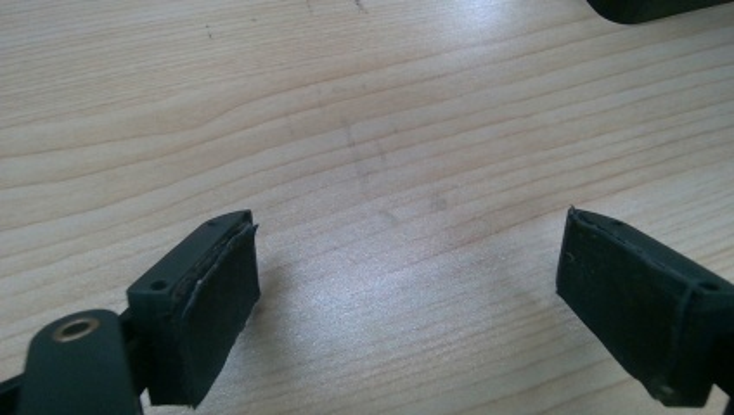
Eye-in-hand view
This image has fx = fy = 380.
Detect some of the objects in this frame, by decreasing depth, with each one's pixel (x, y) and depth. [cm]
1. black object: [663, 317], 7.5 cm
2. black object: [182, 320], 7.0 cm

